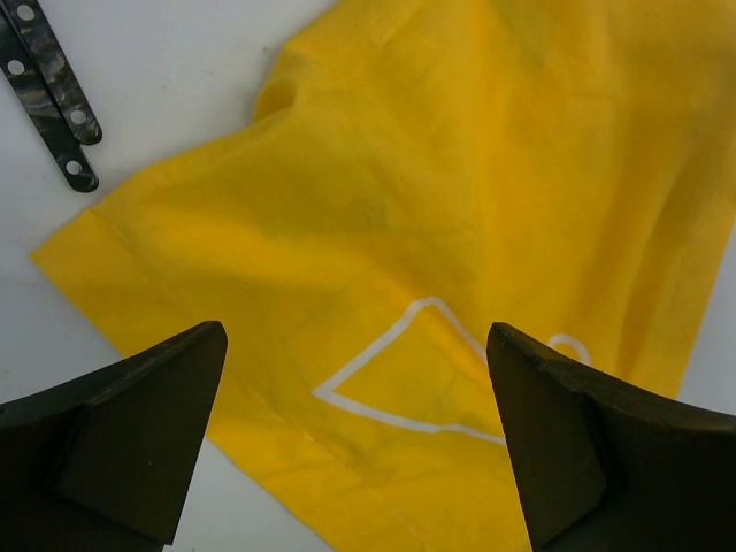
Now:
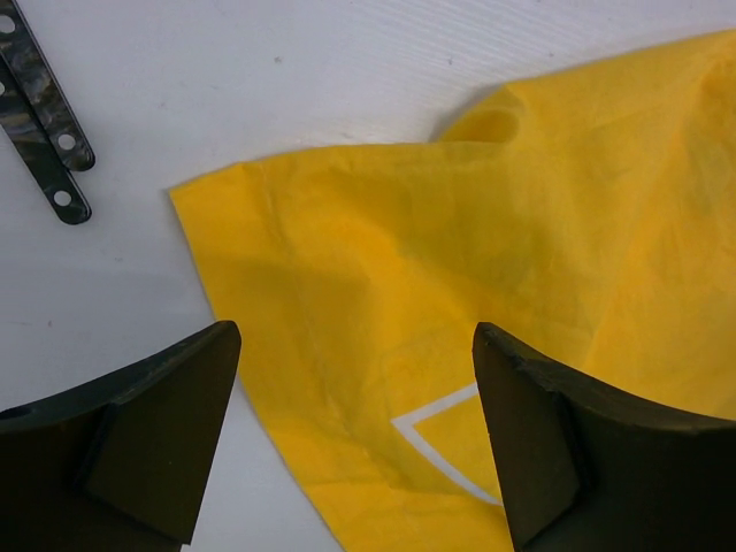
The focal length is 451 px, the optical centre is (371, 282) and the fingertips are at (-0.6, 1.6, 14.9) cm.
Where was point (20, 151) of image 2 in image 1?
[36, 124]
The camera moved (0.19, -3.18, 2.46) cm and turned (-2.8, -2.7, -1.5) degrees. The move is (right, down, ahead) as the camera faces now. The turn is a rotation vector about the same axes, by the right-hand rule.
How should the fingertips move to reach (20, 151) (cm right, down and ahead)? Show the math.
Same point in image 1: (36, 124)
Lens distortion: small
Without the rotation = (36, 124) rotated by (2.8, 2.7, 1.5) degrees = (66, 96)
Disparity in y = 96 - 151 = -55 px
Pixels from centre = 96 - 282 = -186 px
Depth = (focal length × move down - pixels from centre × move ahead) / disparity = (451 × (-3.18) - (-186) × 2.46) / (-55) = (-1434.18 - (-457.56)) / (-55) = -976.62 / (-55) = 17.8 cm
Right of the camera ≈ -14.1 cm
Down from the camera ≈ -5.2 cm
Offset = (right, down, depth) - fingertips = (-14.1, -5.2, 17.8) - (-0.6, 1.6, 14.9) = (-13.5, -6.8, 2.9) cm
Between the fingers? no
